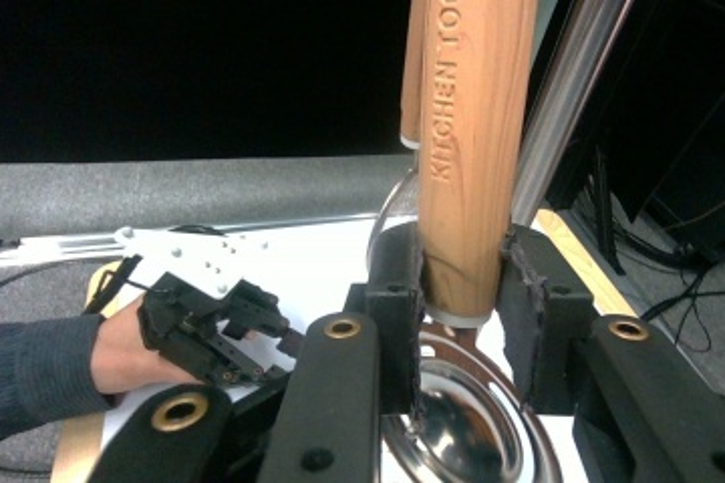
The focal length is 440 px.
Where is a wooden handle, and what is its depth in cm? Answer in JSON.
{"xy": [478, 49], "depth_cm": 8.5}
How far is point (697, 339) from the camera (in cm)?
134.0
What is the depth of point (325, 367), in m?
0.063
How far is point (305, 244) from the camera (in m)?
0.507
